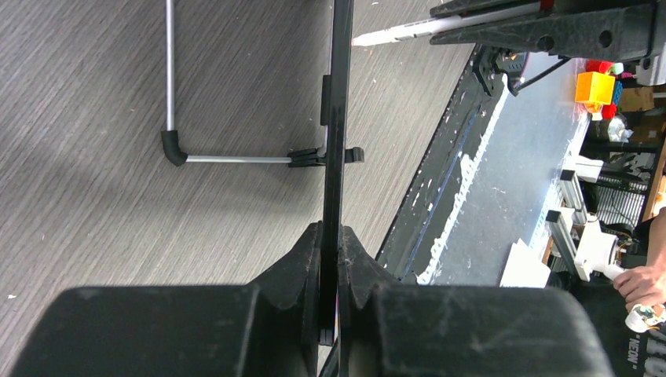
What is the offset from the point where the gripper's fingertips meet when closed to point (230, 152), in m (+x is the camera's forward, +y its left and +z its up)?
(0.119, 0.078, 0.048)

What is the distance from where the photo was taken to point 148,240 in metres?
0.239

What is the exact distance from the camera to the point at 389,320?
1.25 inches

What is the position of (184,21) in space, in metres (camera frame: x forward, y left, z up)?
(0.232, 0.102, 0.117)

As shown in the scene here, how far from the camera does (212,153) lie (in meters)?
0.259

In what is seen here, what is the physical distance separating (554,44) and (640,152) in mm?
3651

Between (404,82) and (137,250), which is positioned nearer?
(137,250)

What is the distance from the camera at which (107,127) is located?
21.2 centimetres

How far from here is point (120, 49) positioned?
211 mm

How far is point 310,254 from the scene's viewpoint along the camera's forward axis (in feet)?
0.351

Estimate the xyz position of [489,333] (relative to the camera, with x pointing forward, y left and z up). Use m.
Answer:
(0.031, -0.014, -0.013)

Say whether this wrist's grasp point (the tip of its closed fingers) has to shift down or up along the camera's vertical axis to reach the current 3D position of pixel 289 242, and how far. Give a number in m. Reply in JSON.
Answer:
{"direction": "down", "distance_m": 0.031}

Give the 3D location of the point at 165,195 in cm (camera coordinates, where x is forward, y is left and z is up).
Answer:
(24.2, 11.9, -0.3)

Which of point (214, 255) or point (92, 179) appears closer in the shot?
point (92, 179)

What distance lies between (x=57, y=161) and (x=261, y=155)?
0.135 m

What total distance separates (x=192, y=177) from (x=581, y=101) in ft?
3.062

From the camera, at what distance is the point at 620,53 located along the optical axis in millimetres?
149

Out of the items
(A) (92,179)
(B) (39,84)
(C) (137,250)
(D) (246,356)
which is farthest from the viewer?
(C) (137,250)

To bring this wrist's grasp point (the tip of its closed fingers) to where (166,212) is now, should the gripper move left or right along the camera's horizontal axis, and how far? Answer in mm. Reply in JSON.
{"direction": "left", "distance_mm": 118}

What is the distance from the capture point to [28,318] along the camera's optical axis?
0.662ft

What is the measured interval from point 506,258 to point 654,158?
10.127 feet

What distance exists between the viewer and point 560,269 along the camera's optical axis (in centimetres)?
95.8

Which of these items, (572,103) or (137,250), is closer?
(137,250)

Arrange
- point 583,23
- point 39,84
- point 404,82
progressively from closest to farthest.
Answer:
point 583,23 → point 39,84 → point 404,82

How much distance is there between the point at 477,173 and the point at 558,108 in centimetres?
38.4

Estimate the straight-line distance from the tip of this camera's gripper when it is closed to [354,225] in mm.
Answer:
228
